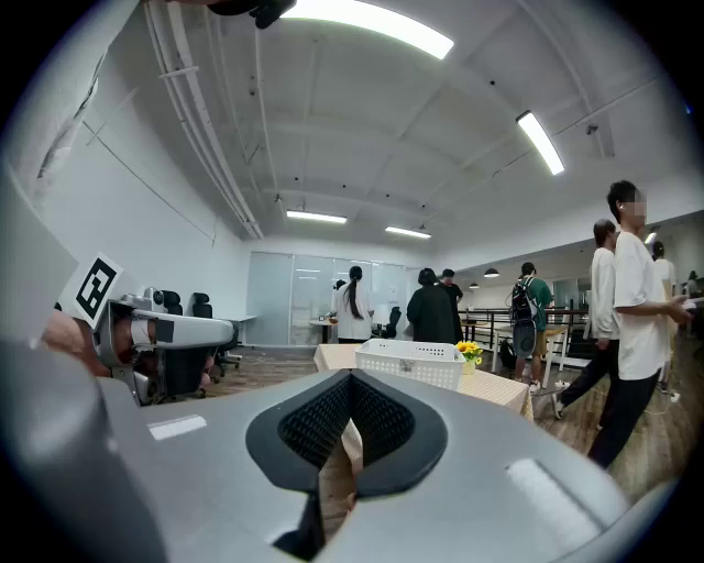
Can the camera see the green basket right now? nope
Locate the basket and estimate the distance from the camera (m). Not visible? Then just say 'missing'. [409, 364], 0.43m
